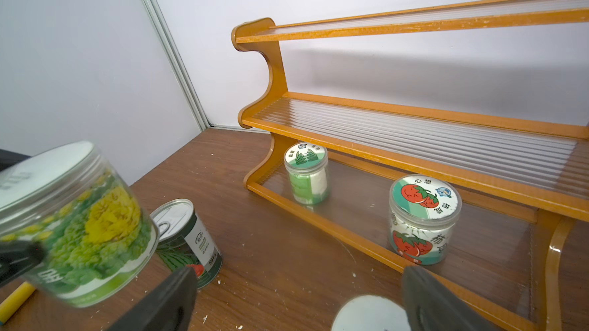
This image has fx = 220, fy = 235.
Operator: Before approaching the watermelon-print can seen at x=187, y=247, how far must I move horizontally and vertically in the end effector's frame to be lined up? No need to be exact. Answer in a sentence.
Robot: The sideways and vertical offset from the gripper's axis to the watermelon-print can seen at x=187, y=247 is 15 cm left and 17 cm down.
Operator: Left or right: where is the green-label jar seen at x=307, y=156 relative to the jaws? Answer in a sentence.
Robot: To center on the green-label jar seen at x=307, y=156, the arm must translate right.
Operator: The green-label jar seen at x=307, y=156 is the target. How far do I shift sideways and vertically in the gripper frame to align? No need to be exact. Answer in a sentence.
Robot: Aligning the claw with the green-label jar seen at x=307, y=156 in the end effector's frame takes 3 cm right and 10 cm down.
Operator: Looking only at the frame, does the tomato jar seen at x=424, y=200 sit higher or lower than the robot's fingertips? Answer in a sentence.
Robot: The tomato jar seen at x=424, y=200 is higher in the frame.
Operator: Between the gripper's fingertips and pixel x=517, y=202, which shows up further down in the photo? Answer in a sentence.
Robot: In the photo, the gripper's fingertips appear further down.
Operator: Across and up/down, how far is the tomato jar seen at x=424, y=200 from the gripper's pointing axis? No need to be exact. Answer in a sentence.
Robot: Aligning the claw with the tomato jar seen at x=424, y=200 in the gripper's frame takes 17 cm right and 9 cm down.
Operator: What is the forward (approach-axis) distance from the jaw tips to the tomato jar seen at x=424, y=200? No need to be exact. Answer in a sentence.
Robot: The axial distance from the jaws to the tomato jar seen at x=424, y=200 is 17 cm.
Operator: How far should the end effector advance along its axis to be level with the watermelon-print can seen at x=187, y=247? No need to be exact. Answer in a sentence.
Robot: In the pointing direction, the distance still to close between the jaws and the watermelon-print can seen at x=187, y=247 is 17 cm.
